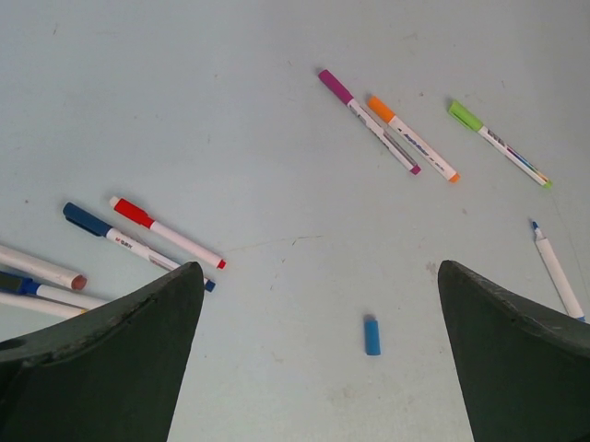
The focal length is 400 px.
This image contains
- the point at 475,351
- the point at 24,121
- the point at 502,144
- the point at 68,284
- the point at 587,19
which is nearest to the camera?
the point at 475,351

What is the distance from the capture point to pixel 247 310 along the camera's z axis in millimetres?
354

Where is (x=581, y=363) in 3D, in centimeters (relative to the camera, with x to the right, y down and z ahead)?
(4.8, 2.4, 6.3)

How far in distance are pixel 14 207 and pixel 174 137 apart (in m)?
0.144

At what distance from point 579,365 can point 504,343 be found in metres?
0.028

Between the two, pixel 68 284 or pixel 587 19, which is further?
pixel 587 19

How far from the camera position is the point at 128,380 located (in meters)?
0.095

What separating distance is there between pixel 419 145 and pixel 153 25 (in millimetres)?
291

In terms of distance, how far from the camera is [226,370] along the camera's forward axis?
0.343m

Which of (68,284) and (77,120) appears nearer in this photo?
(68,284)

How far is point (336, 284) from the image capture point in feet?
1.205

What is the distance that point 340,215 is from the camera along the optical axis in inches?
15.00

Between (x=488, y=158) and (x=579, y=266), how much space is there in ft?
0.497

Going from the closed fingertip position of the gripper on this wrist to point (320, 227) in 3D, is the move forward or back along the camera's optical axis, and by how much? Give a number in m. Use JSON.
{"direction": "forward", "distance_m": 0.227}

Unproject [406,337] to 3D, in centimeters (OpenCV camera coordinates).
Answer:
(10.5, 10.9, 36.4)

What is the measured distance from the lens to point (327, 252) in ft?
1.222

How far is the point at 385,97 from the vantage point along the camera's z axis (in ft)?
1.353

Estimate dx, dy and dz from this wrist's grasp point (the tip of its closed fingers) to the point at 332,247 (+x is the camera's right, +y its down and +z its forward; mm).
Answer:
(26, 7, 225)

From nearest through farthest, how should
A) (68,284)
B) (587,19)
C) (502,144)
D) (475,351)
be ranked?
(475,351) → (68,284) → (502,144) → (587,19)

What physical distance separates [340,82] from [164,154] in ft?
0.622

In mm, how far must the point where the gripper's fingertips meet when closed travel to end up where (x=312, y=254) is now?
222

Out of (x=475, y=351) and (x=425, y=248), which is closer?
(x=475, y=351)

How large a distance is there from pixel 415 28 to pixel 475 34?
74mm

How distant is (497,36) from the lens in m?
0.446

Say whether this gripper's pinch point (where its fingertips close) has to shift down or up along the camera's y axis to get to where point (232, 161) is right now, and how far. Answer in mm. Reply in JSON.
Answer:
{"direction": "up", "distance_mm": 74}

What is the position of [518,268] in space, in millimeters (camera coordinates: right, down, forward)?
(231, 49, 390)

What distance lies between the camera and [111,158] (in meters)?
0.368
